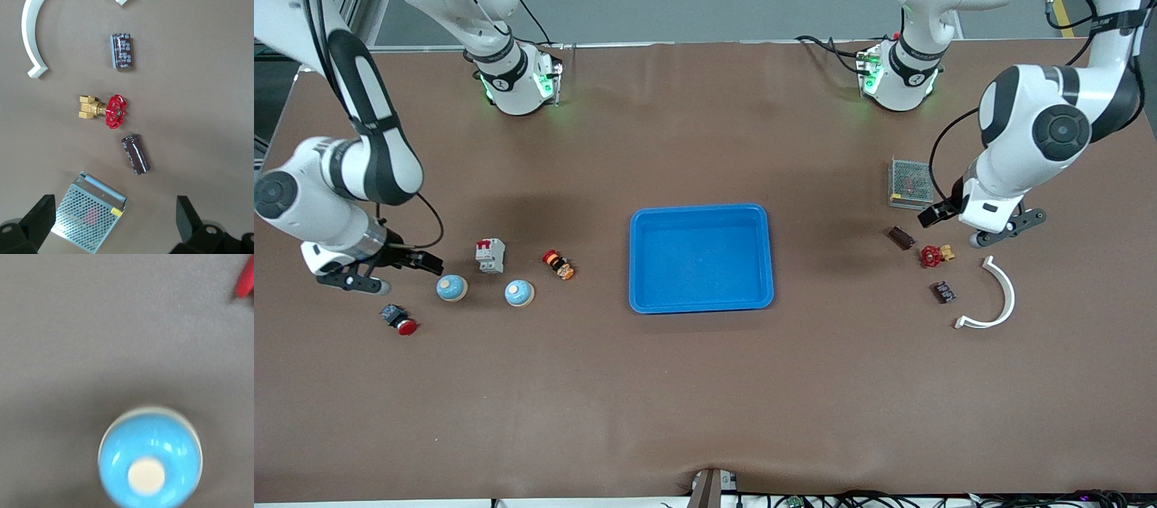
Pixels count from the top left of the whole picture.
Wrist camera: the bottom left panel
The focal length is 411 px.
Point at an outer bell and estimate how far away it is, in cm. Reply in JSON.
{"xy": [149, 460], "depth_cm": 21.8}
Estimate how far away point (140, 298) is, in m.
0.242
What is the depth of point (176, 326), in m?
0.244
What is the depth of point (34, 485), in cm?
25.7
